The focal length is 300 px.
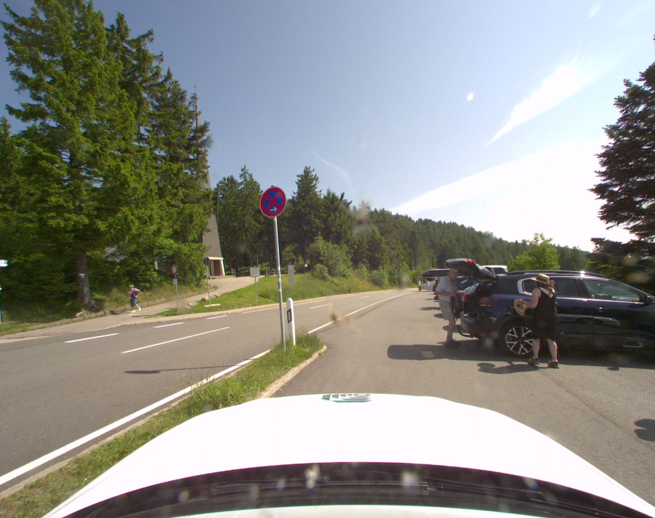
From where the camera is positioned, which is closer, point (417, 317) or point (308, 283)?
point (417, 317)

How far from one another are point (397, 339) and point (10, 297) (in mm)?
21803

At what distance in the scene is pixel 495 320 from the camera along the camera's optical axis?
5.60 m

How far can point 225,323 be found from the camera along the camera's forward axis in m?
11.9

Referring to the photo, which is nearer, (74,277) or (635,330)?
(635,330)

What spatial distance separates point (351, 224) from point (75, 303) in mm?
47901

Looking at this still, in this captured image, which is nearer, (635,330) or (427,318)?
(635,330)

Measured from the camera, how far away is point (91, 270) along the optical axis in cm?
2037

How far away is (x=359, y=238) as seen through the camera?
228ft

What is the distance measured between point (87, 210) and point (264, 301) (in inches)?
506

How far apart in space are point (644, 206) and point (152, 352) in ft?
69.8

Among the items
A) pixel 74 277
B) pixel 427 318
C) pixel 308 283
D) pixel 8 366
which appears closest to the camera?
pixel 8 366

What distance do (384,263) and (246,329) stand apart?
2672 inches

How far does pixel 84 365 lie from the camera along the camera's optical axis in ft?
19.7

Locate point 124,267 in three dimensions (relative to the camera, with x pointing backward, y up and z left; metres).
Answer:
(-21.22, -0.61, 13.79)

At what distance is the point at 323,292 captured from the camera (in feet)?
125

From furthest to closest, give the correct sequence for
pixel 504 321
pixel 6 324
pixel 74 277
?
1. pixel 74 277
2. pixel 6 324
3. pixel 504 321

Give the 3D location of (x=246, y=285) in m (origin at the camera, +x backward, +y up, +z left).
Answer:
(-33.18, -2.93, 8.83)

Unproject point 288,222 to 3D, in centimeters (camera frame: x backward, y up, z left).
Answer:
(-6738, 790, 835)

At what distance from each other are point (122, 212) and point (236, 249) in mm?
56448

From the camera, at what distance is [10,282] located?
55.3 ft

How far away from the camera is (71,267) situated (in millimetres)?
19632

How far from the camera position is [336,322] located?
11048mm
